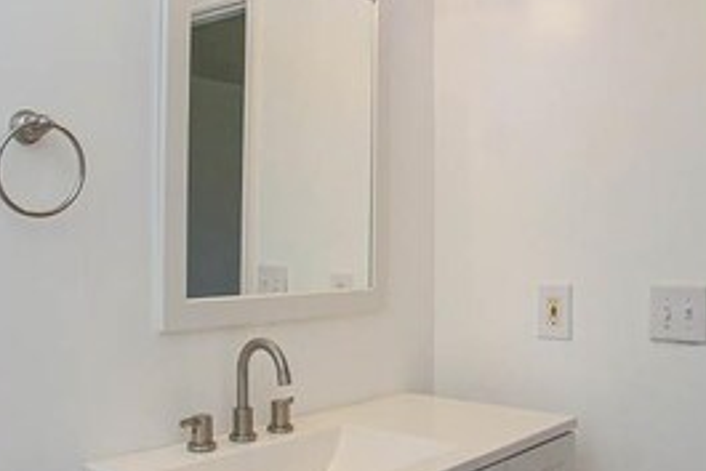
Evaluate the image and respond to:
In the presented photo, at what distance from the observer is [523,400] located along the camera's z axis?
2007 mm

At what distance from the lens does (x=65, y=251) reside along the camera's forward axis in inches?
53.0

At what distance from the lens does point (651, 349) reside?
5.91 feet

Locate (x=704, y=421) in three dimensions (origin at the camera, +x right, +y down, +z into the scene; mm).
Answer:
(768, 409, 1724)

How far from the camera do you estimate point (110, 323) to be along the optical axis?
1.41 m

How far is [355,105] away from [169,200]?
634mm

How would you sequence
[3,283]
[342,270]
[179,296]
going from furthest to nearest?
1. [342,270]
2. [179,296]
3. [3,283]

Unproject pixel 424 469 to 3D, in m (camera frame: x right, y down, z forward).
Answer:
(0.12, 0.40, 1.35)

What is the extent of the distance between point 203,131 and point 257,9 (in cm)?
32

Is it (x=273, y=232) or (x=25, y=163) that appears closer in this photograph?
(x=25, y=163)

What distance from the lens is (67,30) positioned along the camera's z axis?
136cm

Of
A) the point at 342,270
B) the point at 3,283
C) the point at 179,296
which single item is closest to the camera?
the point at 3,283

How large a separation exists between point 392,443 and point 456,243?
68 cm

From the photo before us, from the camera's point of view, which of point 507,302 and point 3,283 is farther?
point 507,302

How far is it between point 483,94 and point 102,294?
1.15m

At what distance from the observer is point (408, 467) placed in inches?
54.4

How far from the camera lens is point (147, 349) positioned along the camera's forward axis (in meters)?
1.47

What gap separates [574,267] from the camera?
1.93 m

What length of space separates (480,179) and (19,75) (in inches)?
47.0

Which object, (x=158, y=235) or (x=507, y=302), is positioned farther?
(x=507, y=302)

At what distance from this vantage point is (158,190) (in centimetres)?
147

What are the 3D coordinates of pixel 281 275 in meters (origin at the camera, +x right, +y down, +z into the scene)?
(-0.16, 0.09, 1.74)

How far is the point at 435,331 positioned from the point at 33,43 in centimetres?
129
